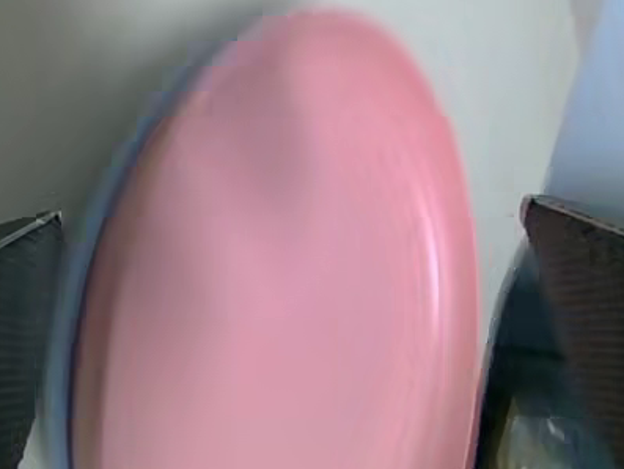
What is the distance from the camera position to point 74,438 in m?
0.106

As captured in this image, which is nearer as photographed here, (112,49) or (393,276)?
(112,49)

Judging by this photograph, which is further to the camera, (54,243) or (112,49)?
(112,49)

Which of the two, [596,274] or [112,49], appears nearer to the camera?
[596,274]

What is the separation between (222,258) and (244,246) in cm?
1.1

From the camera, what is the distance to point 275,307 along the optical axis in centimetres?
18.2

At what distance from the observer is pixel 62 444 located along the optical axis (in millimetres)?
105

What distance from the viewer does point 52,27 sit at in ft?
0.397

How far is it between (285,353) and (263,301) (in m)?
0.022

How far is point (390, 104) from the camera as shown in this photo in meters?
0.212

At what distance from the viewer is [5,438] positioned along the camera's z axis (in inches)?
2.88

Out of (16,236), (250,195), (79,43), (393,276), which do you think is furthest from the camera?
(393,276)

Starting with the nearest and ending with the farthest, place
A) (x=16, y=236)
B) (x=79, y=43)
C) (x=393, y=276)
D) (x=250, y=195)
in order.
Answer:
(x=16, y=236) < (x=79, y=43) < (x=250, y=195) < (x=393, y=276)

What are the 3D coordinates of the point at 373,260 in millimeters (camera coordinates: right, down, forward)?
(22, 9, 236)

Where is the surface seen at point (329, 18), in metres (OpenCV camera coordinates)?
(0.005, -0.059, 0.169)

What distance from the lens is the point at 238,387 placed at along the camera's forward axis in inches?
6.57

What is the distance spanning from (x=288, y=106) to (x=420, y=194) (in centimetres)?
8.7

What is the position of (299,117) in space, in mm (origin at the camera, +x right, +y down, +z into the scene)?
(-4, -34, 180)

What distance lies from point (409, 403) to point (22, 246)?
0.662ft

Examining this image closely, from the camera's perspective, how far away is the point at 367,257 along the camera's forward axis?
0.232 metres

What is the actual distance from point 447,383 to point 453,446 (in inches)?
0.93

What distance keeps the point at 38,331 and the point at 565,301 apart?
0.075m

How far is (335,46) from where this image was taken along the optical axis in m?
0.177
